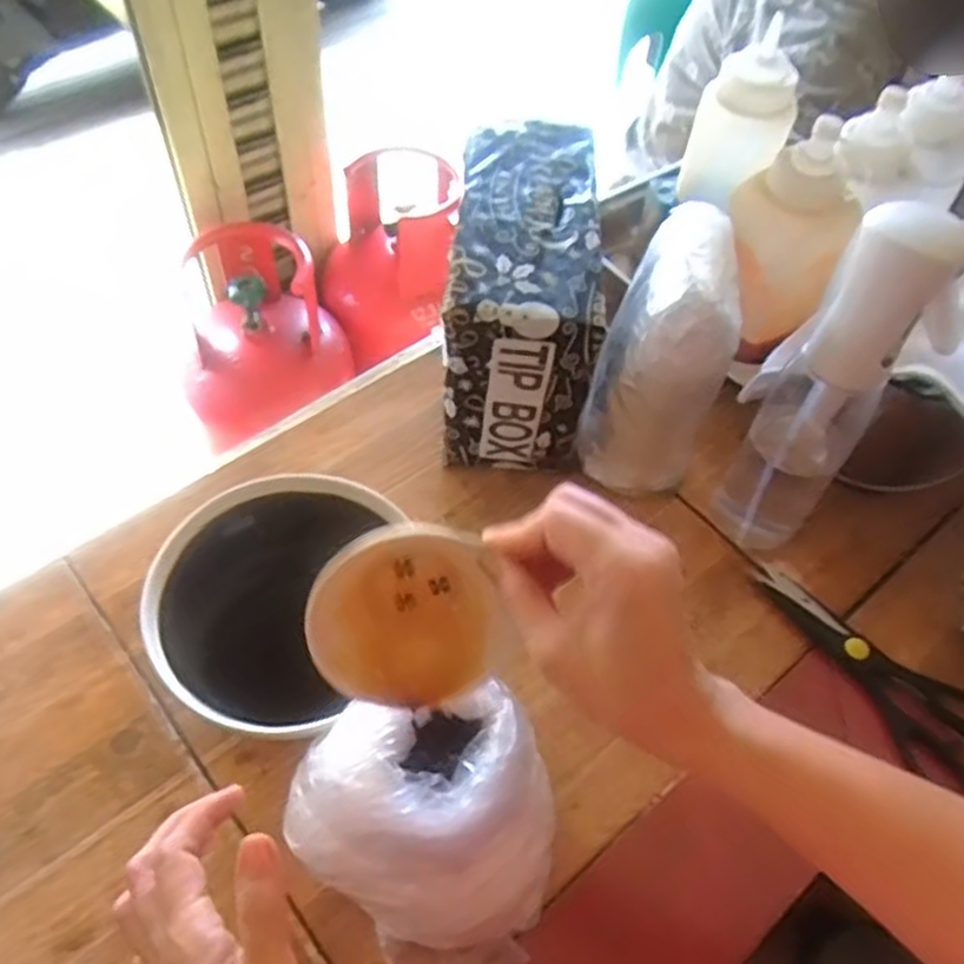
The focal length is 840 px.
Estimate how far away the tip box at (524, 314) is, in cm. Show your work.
Edge pixels: (524, 121), (524, 468)
Actual size ≈ 27.8 cm
Apparent size = 468 - 121 = 347 px
Depth = focal length × actual size / apparent size = 840 × 27.8 / 347 = 67.3 cm
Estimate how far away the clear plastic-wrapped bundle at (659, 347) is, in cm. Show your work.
Edge pixels: (721, 211), (611, 490)
Actual size ≈ 21.4 cm
Apparent size = √((721 - 611)² + (490 - 211)²) = 300 px
Depth = focal length × actual size / apparent size = 840 × 21.4 / 300 = 59.9 cm
